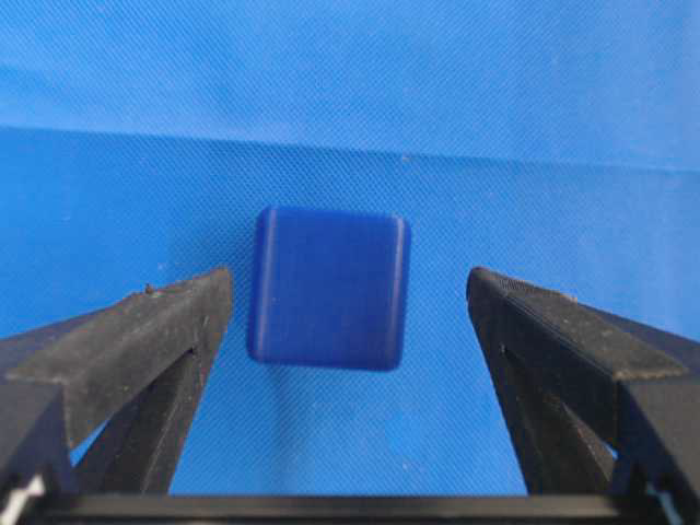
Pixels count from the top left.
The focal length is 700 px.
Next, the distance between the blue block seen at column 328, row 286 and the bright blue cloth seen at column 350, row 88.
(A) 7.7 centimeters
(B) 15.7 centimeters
(A) 7.7 centimeters

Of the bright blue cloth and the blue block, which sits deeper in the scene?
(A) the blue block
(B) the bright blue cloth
(B) the bright blue cloth

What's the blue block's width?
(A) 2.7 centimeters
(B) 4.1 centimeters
(B) 4.1 centimeters

